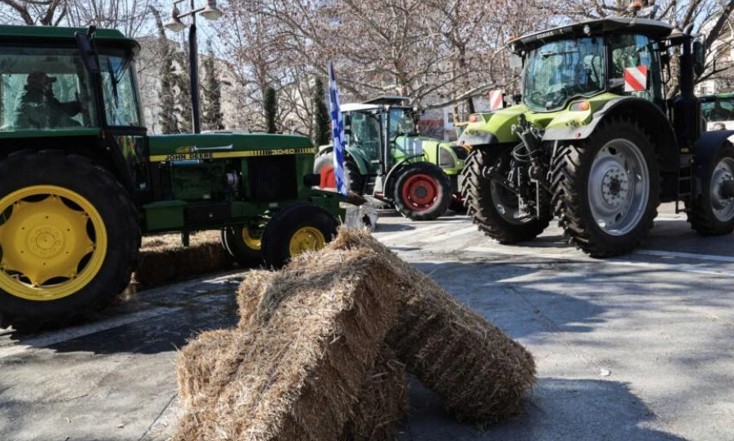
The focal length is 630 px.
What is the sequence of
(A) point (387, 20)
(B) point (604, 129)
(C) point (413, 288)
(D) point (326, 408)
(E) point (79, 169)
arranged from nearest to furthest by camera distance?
(D) point (326, 408) → (C) point (413, 288) → (E) point (79, 169) → (B) point (604, 129) → (A) point (387, 20)

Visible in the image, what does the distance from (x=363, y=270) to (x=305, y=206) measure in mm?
3840

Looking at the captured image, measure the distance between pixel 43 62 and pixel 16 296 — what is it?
6.53 ft

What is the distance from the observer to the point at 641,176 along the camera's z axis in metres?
7.33

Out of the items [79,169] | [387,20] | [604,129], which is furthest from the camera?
[387,20]

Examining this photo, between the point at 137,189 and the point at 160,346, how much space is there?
6.64 feet

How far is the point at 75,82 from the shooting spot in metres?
5.42

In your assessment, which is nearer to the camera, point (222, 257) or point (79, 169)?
point (79, 169)

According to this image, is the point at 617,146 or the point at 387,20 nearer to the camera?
the point at 617,146

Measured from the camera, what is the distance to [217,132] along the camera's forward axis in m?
6.92

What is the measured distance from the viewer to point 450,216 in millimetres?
12092

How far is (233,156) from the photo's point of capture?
677 centimetres

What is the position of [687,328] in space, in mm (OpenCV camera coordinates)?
(2203, 740, 4349)

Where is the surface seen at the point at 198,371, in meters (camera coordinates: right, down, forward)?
(-0.74, 0.66, 2.76)

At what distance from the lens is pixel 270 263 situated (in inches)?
245

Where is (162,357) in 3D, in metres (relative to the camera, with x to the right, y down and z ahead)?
(-1.36, 0.91, 4.19)

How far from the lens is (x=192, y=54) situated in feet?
34.1

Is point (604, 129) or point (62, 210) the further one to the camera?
point (604, 129)

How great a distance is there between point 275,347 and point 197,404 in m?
0.37

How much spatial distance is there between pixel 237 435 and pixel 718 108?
16.2 metres

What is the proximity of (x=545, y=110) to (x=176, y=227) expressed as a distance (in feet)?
14.9

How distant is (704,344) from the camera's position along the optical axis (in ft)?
13.1

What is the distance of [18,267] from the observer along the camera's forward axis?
489cm
